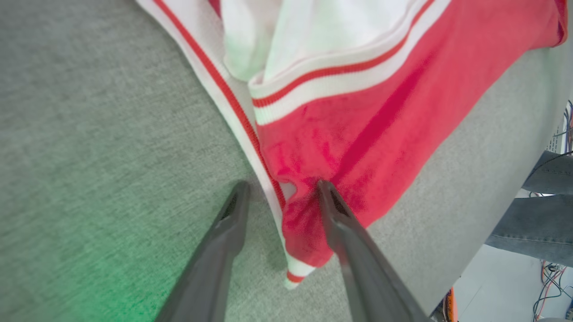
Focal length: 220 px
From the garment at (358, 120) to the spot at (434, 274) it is 15.1 centimetres.
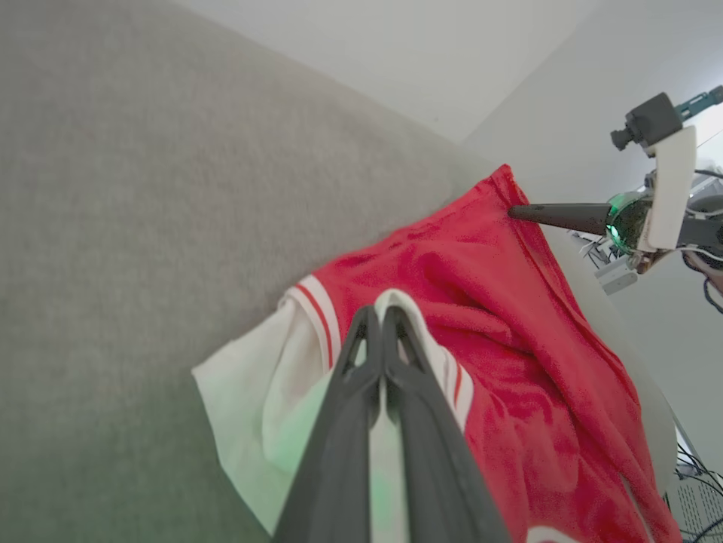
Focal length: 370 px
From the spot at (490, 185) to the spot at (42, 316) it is 37.9 centimetres.
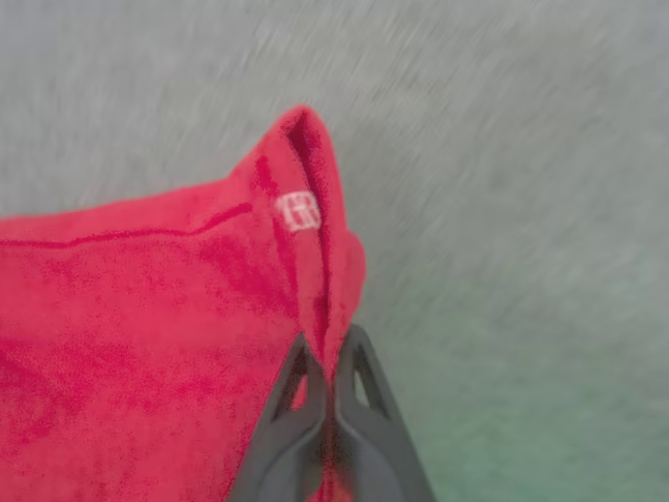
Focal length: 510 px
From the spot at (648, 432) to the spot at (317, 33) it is 13.7 centimetres.
